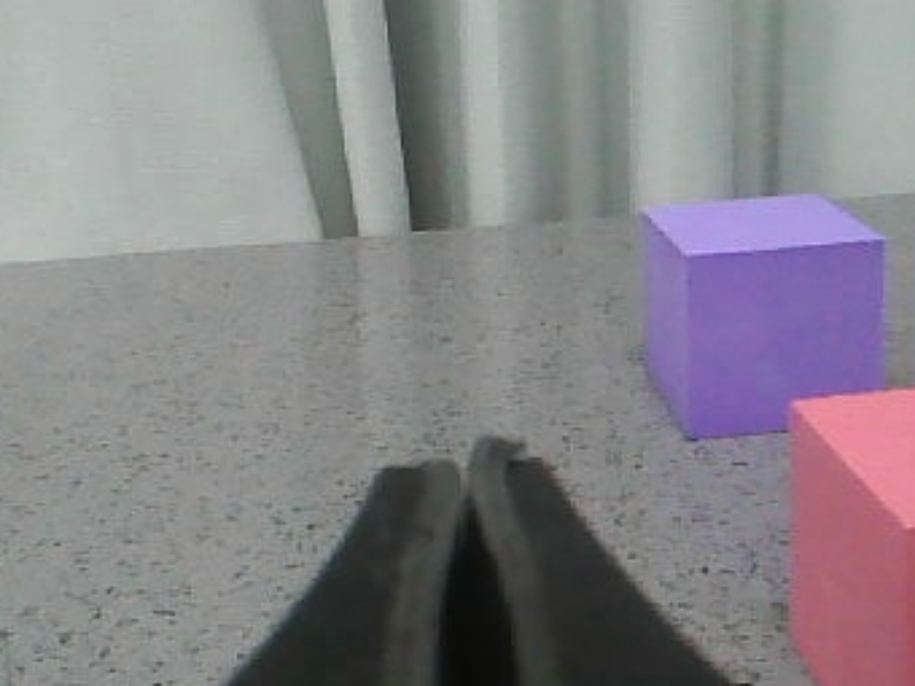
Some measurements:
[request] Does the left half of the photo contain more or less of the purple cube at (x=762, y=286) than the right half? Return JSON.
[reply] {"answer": "less"}
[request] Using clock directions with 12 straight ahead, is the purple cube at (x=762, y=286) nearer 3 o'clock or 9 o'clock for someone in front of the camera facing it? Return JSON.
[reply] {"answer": "9 o'clock"}
